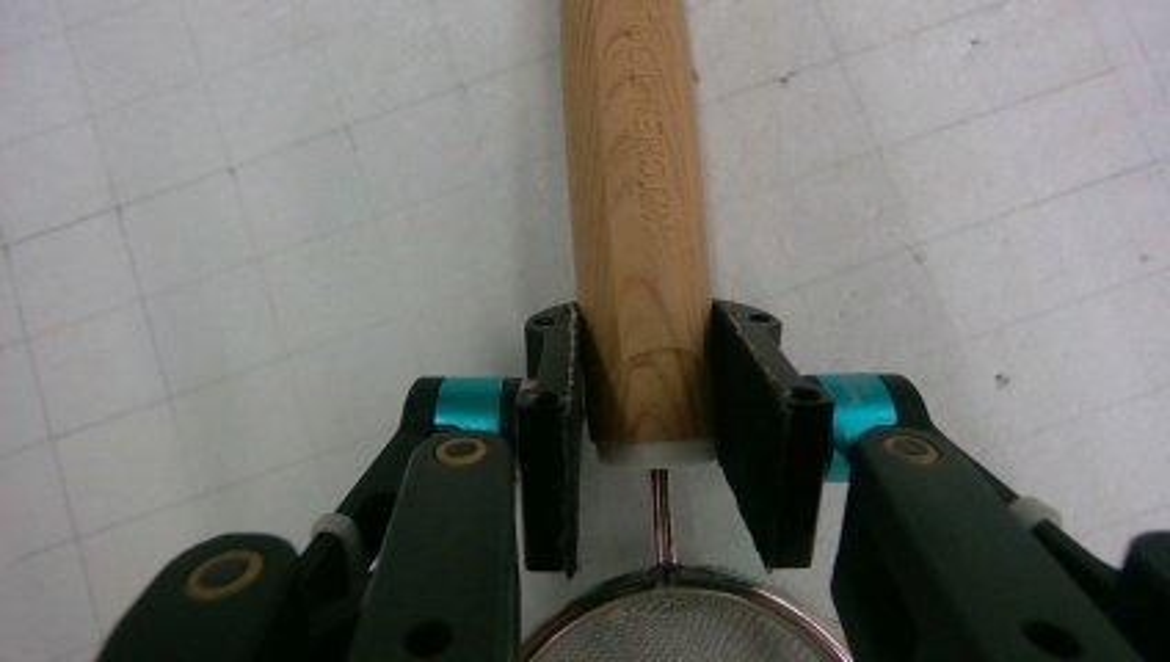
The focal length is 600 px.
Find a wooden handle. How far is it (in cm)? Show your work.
Location: (636, 188)
Edge pixels: (574, 229), (701, 219)
Size in pixels = sqrt((701 - 574)^2 + (229 - 219)^2) = 127 px
Real size ≈ 1.9 cm
Distance from the camera = focal length * real size / size in pixels = 600 * 1.9 / 127 = 9.0 cm
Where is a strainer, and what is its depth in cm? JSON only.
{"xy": [738, 627], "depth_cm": 8.9}
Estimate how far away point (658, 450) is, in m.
0.08
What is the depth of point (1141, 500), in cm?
10.6
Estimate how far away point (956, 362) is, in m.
0.11
